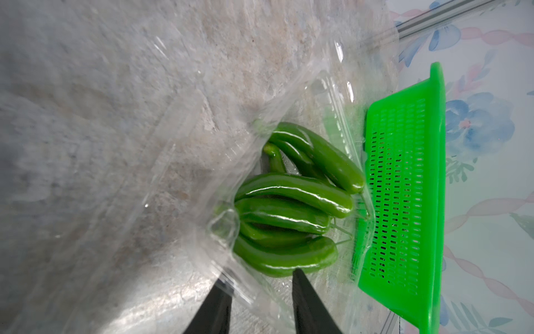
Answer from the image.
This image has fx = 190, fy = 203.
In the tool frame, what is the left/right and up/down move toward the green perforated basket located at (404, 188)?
19.2 centimetres right, then 4.7 centimetres down
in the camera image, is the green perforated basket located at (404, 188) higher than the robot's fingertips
yes
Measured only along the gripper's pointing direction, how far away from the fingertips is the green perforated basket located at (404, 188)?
15.3 centimetres
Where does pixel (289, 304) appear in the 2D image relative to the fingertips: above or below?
below
